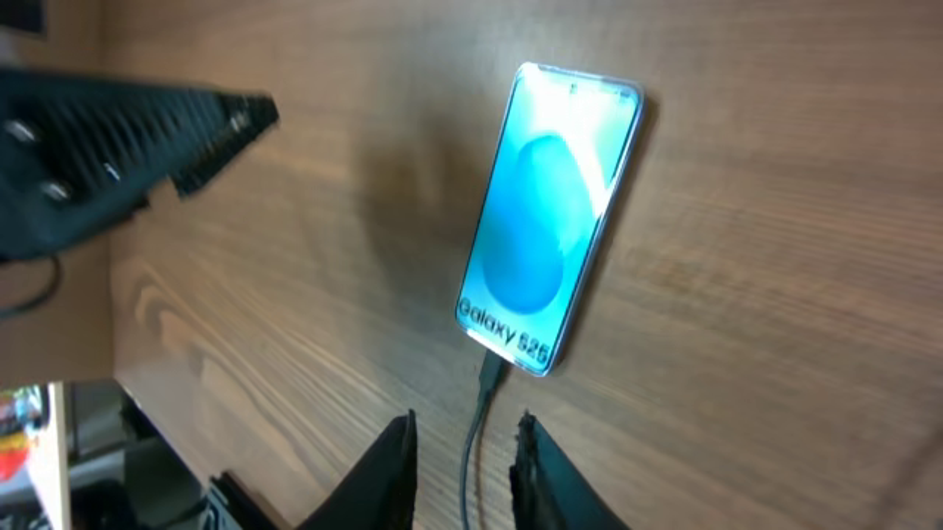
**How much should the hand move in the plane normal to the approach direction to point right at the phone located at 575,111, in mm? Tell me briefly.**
Move the gripper 49 millimeters right and 44 millimeters up.

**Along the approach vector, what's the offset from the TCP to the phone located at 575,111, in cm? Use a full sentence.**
The forward offset of the phone located at 575,111 from the gripper's fingertips along the gripper's pointing direction is 15.9 centimeters.

